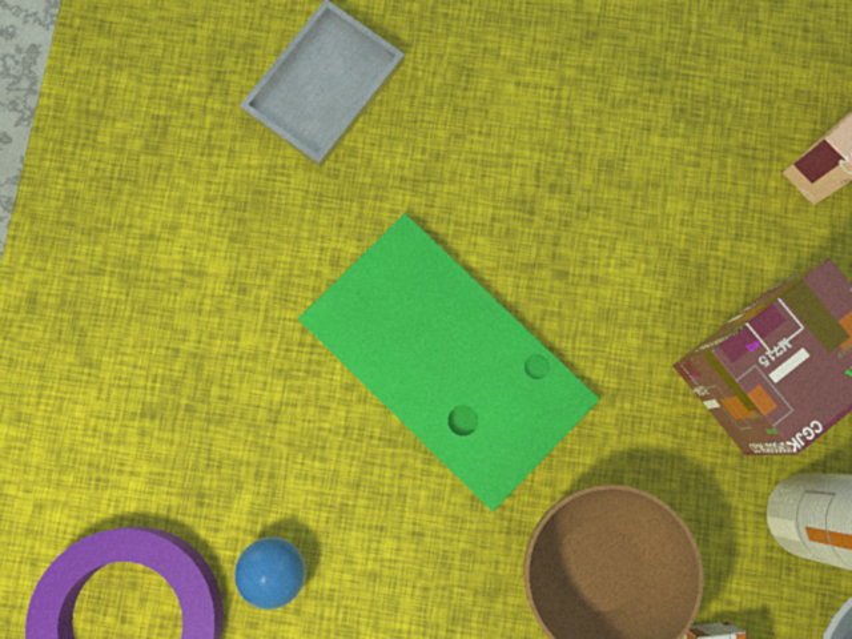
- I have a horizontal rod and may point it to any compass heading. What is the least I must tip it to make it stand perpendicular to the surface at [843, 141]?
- 89 degrees
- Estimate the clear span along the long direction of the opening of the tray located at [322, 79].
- 0.087 meters
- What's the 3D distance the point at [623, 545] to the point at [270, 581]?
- 0.221 meters
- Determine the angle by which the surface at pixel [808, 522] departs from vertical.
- 0 degrees
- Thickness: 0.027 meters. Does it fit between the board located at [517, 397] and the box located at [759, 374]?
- yes
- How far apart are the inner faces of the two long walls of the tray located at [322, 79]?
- 0.059 meters
